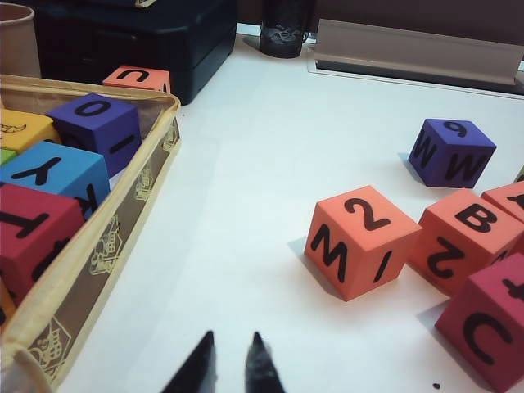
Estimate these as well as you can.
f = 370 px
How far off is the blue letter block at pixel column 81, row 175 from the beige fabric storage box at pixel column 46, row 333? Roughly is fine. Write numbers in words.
Eleven centimetres
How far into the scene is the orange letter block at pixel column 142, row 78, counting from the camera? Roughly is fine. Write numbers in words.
Thirty-eight centimetres
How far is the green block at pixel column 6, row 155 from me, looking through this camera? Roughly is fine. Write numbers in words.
Twenty-six centimetres
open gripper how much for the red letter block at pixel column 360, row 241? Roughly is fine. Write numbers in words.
Seven centimetres
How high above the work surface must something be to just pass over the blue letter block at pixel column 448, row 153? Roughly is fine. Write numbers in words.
Five centimetres
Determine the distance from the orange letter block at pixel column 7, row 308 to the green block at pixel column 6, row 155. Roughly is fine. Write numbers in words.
Eleven centimetres
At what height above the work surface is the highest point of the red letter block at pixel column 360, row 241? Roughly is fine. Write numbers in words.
Five centimetres
